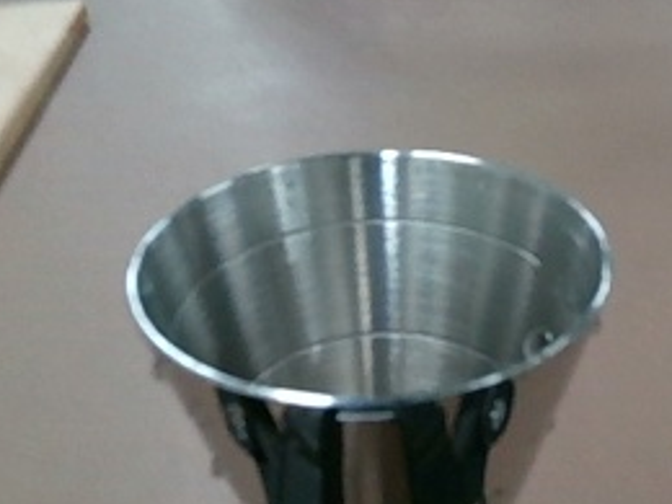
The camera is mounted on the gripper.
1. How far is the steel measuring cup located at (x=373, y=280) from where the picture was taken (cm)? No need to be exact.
14 cm.
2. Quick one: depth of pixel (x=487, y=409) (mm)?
101 mm.
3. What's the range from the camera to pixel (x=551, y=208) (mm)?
127 mm.
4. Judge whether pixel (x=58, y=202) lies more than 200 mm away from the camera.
Yes.
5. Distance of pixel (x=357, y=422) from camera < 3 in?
No.
